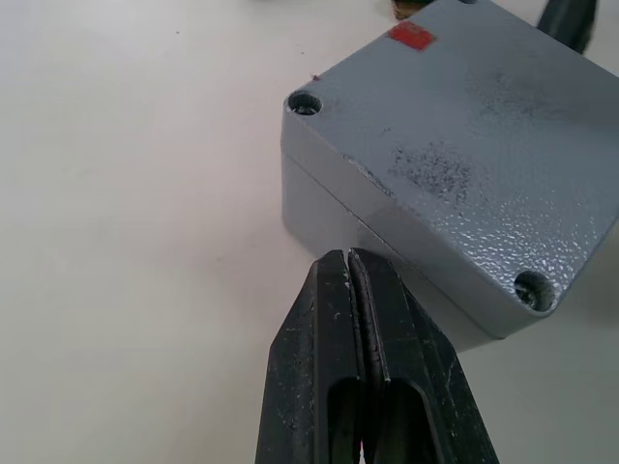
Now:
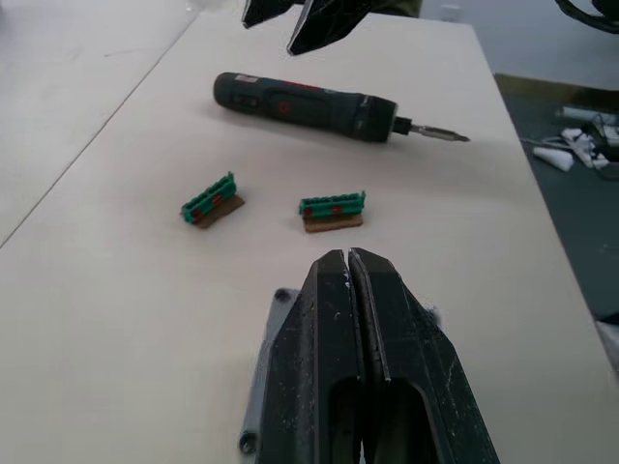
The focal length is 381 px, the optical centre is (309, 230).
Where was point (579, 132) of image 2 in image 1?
out of view
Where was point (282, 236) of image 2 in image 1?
[366, 15]
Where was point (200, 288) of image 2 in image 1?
[254, 58]
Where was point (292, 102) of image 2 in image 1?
out of view
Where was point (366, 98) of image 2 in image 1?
out of view
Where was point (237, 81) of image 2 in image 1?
out of view
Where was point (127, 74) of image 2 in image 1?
out of view
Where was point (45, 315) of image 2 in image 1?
[46, 62]
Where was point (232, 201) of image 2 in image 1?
out of view
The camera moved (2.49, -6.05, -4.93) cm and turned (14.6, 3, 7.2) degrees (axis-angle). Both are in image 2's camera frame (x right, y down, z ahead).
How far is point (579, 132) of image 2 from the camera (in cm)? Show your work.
In image 1: out of view, so can't triangulate
Depth by eye ~ 137.2 cm
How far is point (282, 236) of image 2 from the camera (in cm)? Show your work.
In image 1: (366, 15)
Lens distortion: small
Corrected for the turn = (366, 15) rotated by (-14.6, -3, -7.2) degrees = (322, 126)
Disparity in y = 126 - 236 = -110 px
Pixels from centre = 126 - 230 = -104 px
Depth = (focal length * move down - pixels from centre * move ahead) / disparity = (381 * (-6.05) - (-104) * (-4.93)) / (-110) = (-2305.05 - 512.72) / (-110) = -2817.77 / (-110) = 25.6 cm
